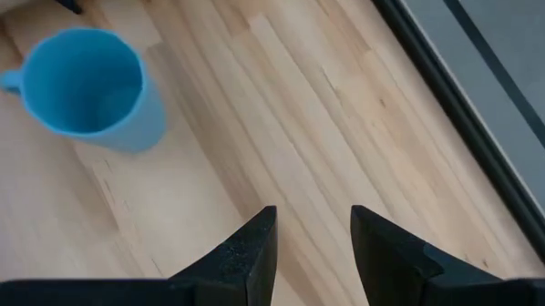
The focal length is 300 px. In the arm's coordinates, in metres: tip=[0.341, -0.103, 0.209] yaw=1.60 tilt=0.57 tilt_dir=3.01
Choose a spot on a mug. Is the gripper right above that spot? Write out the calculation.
Mug: at (82, 82)
Spot straight below the gripper: (278, 223)
Error right in the picture ≈ -0.188 m
Error up in the picture ≈ 0.129 m
Picture right, in the arm's axes = (cos(yaw), sin(yaw)) = (cos(1.60), sin(1.60)) = (-0.029, 1.000)
Picture up, in the arm's axes = (-sin(yaw), cos(yaw)) = (-1.000, -0.029)
Move = error right × picture right + error up × picture up = -0.188 × (-0.029, 1.000) + 0.129 × (-1.000, -0.029) = (-0.124, -0.192) m
Goal = tip + move = (0.341, -0.103) + (-0.124, -0.192) = (0.217, -0.295) m
Length of the move = √((-0.124)² + (-0.192)²) = 0.229 m
Lined up (within 0.02 m)? 0.229 ≥ 0.02, so no
